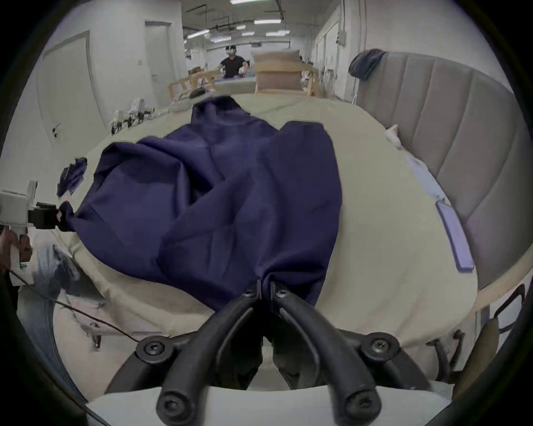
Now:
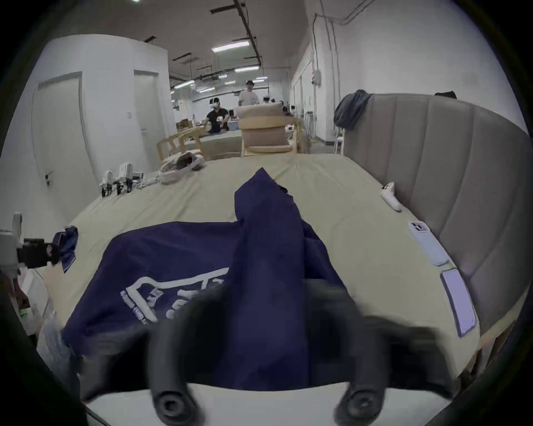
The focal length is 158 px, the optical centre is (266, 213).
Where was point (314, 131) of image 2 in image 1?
[332, 89]
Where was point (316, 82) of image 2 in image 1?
[340, 42]
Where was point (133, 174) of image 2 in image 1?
[145, 109]
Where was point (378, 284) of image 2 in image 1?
[370, 182]
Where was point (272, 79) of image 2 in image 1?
[294, 34]
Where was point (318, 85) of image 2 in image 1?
[342, 45]
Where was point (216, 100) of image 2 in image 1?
[233, 47]
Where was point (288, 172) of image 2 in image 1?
[295, 105]
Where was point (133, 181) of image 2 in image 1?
[145, 115]
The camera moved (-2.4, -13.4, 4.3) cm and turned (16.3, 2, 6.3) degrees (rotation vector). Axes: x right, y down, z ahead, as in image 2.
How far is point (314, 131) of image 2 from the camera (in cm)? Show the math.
Same point in image 1: (332, 89)
Lens distortion: too large to triangulate
Depth by eye: about 402.3 cm
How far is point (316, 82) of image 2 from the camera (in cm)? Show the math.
Same point in image 1: (340, 42)
Lens distortion: too large to triangulate
Depth by eye: about 274.6 cm
